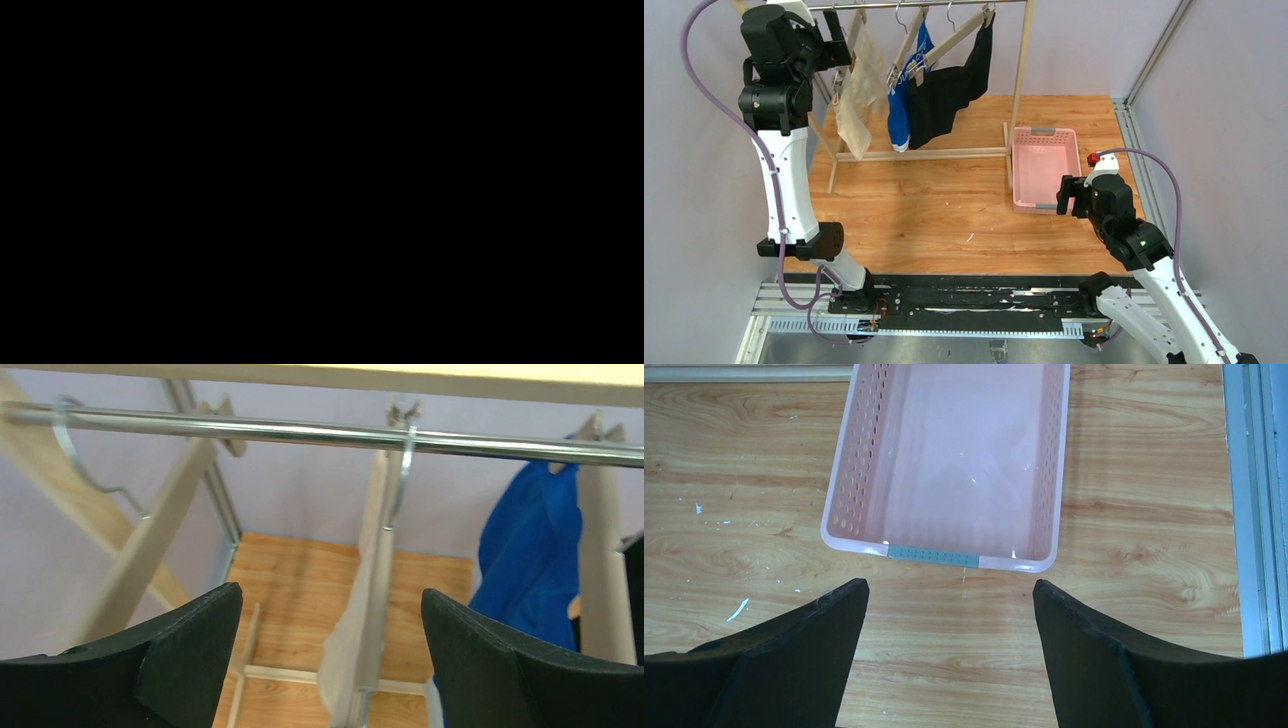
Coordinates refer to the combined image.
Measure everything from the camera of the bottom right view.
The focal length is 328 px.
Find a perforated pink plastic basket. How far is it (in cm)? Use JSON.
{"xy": [838, 492], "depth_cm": 30.4}
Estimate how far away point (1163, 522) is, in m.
0.360
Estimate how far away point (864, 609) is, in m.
0.146
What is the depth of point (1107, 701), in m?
0.074
